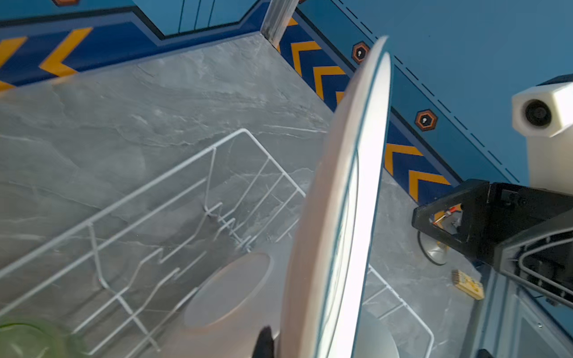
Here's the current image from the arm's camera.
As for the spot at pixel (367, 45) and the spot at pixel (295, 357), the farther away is the spot at pixel (367, 45).
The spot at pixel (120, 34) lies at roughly 477 millimeters from the camera.
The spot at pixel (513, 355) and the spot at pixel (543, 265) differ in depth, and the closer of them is the spot at pixel (543, 265).
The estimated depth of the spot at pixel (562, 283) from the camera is 191 millimeters.
